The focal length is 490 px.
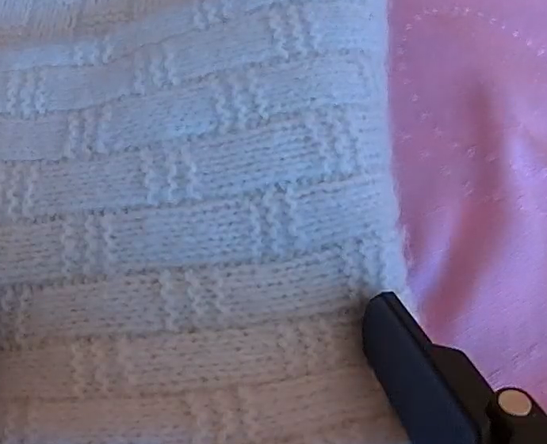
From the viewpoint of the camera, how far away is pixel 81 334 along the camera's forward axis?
93 mm

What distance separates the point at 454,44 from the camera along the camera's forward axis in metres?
0.178

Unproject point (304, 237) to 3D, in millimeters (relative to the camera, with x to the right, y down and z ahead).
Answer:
(7, 4, 111)

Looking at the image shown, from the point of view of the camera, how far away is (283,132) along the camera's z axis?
116 mm

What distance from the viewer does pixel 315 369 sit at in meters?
0.097

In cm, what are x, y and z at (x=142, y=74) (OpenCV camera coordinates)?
(-3.4, -3.9, 11.9)

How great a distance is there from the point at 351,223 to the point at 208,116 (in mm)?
43

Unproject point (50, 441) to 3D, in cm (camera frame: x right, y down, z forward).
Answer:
(-4.0, 4.4, 7.9)

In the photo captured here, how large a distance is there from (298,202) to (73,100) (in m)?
0.063

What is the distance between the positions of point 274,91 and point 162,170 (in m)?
0.035

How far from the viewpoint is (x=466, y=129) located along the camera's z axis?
0.152 metres

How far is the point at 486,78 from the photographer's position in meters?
0.168

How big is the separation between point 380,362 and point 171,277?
0.048 m

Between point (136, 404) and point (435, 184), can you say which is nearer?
point (136, 404)

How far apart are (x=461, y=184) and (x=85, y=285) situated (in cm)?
10.9

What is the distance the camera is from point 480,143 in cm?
15.0

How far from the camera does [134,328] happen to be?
95 millimetres

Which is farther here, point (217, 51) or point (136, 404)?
point (217, 51)

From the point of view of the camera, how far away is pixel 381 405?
93mm

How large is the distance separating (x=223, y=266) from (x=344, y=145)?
41 mm
